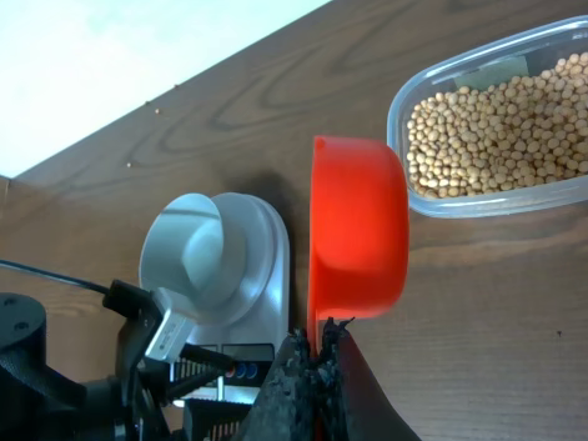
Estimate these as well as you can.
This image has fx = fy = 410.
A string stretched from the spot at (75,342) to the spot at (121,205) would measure twenty-one centimetres.
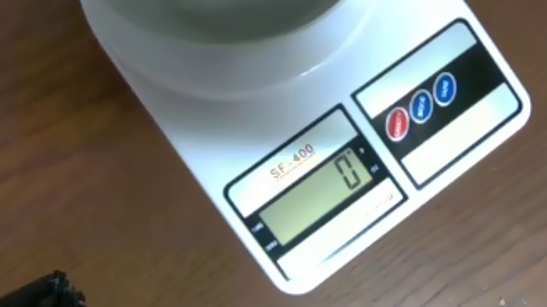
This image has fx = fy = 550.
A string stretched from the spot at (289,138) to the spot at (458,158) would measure eight centimetres.
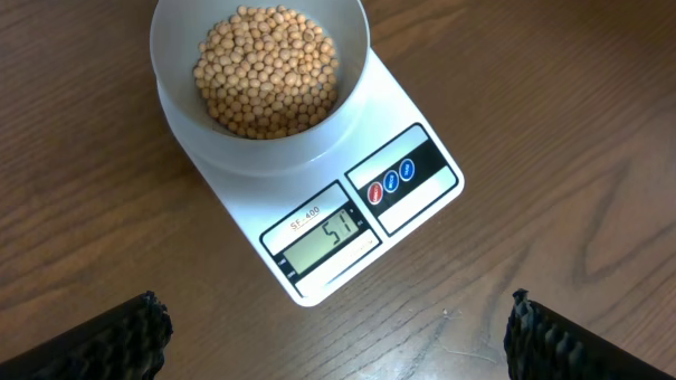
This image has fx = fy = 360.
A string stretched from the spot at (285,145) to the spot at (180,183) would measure ten centimetres.
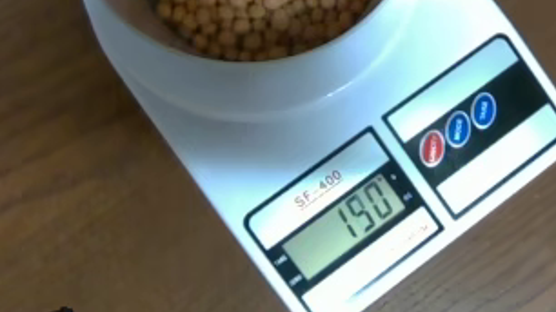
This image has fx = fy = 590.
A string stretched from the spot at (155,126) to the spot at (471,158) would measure fourteen centimetres.
